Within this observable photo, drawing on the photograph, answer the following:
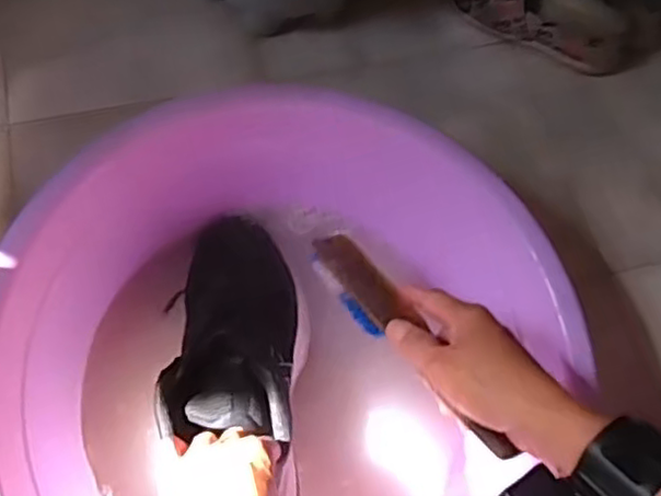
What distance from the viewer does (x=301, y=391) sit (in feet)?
2.143

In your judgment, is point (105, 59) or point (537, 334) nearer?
point (537, 334)

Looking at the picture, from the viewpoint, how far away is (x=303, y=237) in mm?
679

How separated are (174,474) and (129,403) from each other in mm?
170

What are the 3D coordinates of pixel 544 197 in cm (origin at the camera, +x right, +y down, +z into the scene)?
(23.0, -5.8, 77.1)

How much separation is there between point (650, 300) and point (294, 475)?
0.412 metres

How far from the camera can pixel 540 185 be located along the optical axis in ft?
2.534

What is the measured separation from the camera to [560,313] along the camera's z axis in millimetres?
547

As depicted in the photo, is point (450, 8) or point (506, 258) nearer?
point (506, 258)

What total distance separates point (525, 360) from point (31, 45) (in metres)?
0.633

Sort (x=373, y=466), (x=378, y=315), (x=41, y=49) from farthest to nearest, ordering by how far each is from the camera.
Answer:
(x=41, y=49) → (x=373, y=466) → (x=378, y=315)

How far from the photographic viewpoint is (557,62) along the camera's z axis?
2.640ft

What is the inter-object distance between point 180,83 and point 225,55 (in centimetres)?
6.5

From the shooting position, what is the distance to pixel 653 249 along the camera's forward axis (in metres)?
0.769

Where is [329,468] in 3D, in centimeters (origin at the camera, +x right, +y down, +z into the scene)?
(-0.3, 18.9, 64.0)

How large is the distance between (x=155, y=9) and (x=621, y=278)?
0.586 m

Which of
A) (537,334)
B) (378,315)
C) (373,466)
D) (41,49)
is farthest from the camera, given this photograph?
(41,49)

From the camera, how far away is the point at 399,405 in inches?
26.04

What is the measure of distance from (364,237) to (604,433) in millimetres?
327

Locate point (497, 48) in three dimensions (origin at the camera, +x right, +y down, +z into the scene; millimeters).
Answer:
(193, -234, 800)

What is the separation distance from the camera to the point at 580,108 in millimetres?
795

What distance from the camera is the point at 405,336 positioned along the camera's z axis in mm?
482

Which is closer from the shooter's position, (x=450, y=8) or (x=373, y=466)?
(x=373, y=466)
